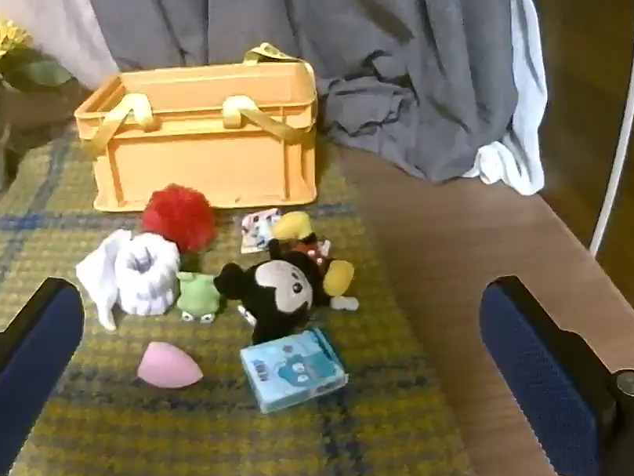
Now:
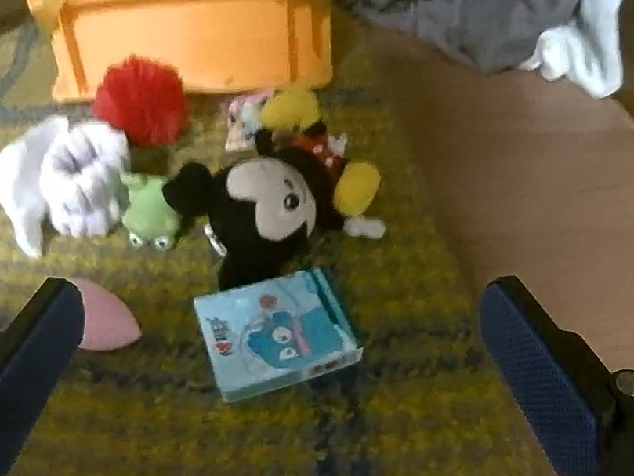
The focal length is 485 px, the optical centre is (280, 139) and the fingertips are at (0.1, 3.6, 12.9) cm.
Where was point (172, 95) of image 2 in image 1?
[203, 213]
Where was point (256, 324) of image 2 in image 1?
[282, 362]
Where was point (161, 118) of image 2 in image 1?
[196, 231]
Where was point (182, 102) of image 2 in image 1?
[209, 218]
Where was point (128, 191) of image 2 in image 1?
[181, 284]
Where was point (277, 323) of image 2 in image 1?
[295, 361]
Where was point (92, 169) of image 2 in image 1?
[157, 269]
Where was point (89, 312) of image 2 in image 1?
[169, 362]
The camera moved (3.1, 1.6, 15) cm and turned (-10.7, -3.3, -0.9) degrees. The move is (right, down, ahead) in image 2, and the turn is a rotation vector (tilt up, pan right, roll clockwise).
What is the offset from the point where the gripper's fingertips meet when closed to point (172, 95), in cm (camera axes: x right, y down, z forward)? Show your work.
Same point in image 1: (203, 213)
Lens distortion: small
Without the rotation = (203, 213) rotated by (10.7, 3.3, 0.9) degrees = (232, 121)
Disparity in x = 232 - 172 = 60 px
Pixels from centre = 232 - 280 = -48 px
Depth = (focal length * move right - pixels from centre * move ahead) / disparity = (485 * 3.1 - (-48) * 15) / 60 = (1503.5 - (-720)) / 60 = 2223.5 / 60 = 37.1 cm
Right of the camera: about -8.4 cm
Down from the camera: about -3.4 cm
Offset = (right, down, depth) - fingertips = (-8.4, -3.4, 37.1) - (0.1, 3.6, 12.9) = (-8.5, -7.0, 24.2) cm
Between the fingers? no
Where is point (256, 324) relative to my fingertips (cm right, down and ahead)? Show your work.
Same point in image 1: (282, 362)
Lens distortion: too large to triangulate
Depth by eye: about 21.9 cm
Right of the camera: about -1.1 cm
Down from the camera: about 8.8 cm
Offset = (right, down, depth) - fingertips = (-1.1, 8.8, 21.9) - (0.1, 3.6, 12.9) = (-1.2, 5.2, 9.0) cm
Between the fingers? no
